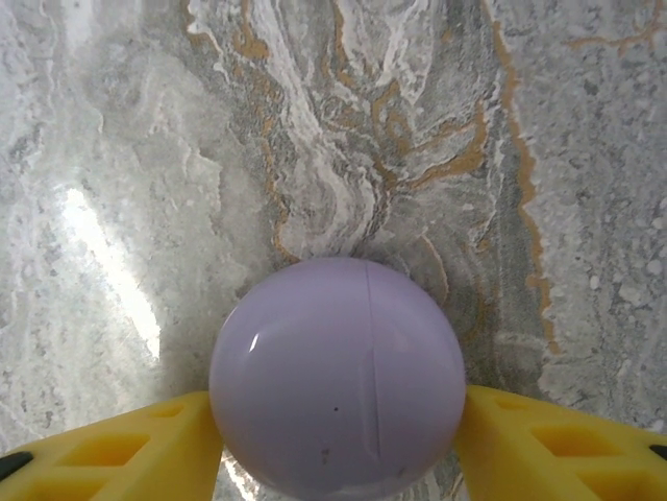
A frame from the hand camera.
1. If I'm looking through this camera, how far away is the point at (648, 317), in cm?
About 9.0 cm.
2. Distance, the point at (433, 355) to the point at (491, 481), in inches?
Close to 1.0 in.
